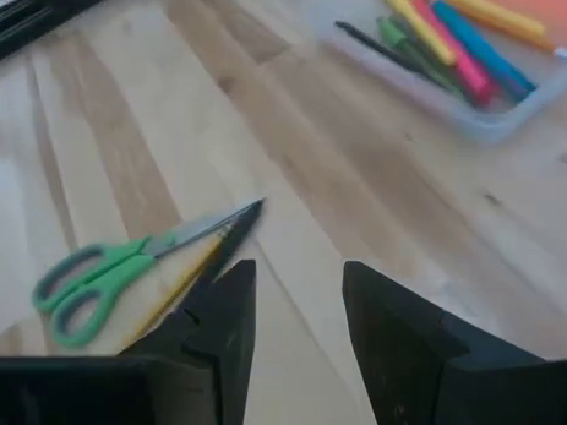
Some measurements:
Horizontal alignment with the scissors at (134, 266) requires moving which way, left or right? Left.
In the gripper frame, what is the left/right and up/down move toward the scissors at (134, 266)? Left by 10.8 centimetres, down by 9.2 centimetres.
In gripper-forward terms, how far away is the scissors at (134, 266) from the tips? 17.1 centimetres.
